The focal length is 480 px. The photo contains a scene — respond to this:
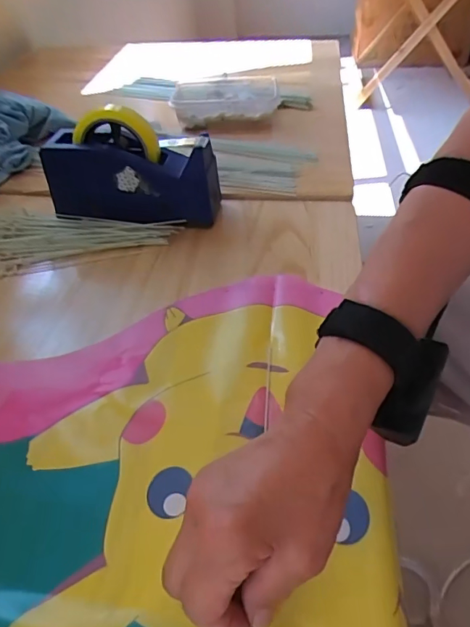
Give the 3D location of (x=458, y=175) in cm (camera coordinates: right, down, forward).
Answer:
(13.5, -8.3, 28.7)

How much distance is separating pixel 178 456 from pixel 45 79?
39.81 inches

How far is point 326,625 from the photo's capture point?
27.0 centimetres

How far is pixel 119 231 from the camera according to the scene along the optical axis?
1.848 feet

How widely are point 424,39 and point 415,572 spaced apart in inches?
76.93

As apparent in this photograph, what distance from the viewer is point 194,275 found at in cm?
55.2

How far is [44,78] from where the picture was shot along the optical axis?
3.454ft

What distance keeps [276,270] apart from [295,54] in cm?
92.8

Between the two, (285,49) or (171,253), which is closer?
(171,253)

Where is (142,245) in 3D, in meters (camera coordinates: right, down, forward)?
(-0.108, -0.079, 0.558)

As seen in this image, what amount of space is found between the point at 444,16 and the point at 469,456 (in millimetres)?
1739

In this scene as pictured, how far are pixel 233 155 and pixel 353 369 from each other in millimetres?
524

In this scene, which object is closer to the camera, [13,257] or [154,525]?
[154,525]

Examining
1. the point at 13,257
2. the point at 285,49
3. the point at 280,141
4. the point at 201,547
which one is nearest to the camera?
the point at 201,547

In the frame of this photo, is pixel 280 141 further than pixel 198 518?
Yes

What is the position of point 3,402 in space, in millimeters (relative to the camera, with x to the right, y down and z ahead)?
(-194, 75, 401)

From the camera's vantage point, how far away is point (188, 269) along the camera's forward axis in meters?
0.552

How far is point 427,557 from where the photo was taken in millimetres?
774

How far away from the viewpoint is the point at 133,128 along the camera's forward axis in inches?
21.22

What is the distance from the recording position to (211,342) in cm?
43.8

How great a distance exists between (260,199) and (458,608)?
2.199ft

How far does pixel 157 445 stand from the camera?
360 mm

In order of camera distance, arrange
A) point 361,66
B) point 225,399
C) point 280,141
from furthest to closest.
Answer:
point 361,66 > point 280,141 > point 225,399
